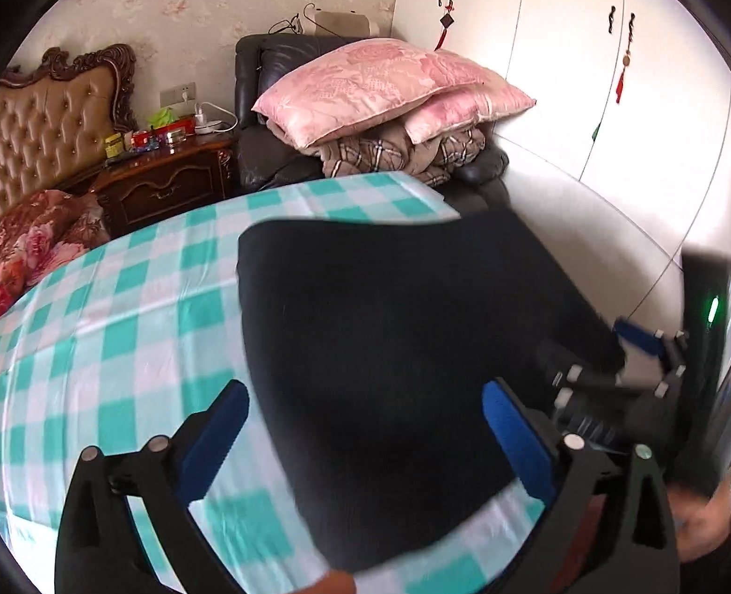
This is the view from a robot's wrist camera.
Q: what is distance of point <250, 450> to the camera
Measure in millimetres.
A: 184 millimetres
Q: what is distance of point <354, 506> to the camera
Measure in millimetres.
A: 118 millimetres
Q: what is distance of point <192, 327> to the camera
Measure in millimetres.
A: 261 millimetres
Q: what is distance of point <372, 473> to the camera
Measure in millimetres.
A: 131 millimetres
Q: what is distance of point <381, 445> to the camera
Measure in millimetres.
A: 143 millimetres
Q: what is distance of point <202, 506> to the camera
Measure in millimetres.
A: 146 millimetres
